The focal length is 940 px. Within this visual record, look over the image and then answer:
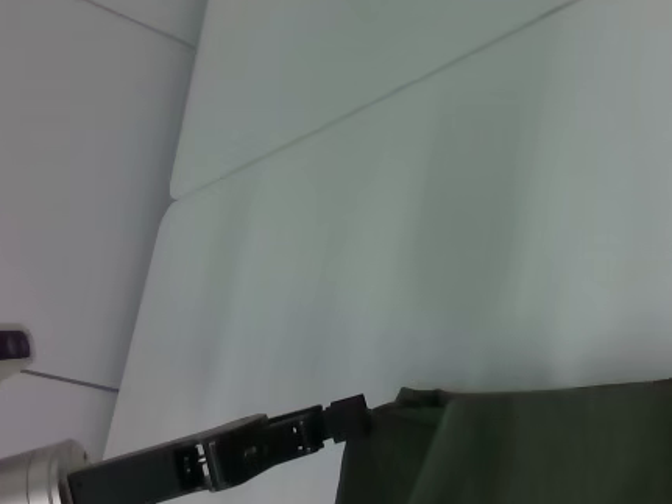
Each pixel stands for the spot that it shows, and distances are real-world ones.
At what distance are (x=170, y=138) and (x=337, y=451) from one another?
22.85 inches

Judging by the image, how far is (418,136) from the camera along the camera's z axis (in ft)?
1.99

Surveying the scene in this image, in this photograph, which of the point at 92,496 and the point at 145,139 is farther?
the point at 145,139

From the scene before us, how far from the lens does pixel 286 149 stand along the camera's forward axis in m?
0.79

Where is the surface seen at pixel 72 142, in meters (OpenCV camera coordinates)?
(-0.279, -0.117, 1.018)

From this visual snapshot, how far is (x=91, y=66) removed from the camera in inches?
40.88

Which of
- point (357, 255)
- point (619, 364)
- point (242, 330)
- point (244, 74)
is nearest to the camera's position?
point (619, 364)

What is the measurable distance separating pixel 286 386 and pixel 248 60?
14.96 inches

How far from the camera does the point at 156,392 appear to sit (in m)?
0.90

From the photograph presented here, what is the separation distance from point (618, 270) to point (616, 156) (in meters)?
0.06

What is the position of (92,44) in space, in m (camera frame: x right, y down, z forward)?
(-0.265, -0.227, 1.042)

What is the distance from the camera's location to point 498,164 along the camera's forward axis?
0.53 metres

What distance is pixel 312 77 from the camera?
0.78 m

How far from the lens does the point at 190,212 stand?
95.3 cm

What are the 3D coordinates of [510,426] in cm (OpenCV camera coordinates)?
(7.6, 7.6, 41.5)

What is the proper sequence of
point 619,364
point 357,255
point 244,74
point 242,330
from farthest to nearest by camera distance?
1. point 244,74
2. point 242,330
3. point 357,255
4. point 619,364

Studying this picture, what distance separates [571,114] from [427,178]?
0.12 metres

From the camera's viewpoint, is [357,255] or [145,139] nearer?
[357,255]

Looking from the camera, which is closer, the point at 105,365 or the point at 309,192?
the point at 309,192

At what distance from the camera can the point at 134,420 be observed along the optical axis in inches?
36.71

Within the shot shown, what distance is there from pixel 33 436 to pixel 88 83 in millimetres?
371

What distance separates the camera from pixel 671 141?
0.42 metres

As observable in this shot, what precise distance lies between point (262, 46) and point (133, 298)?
0.31 m
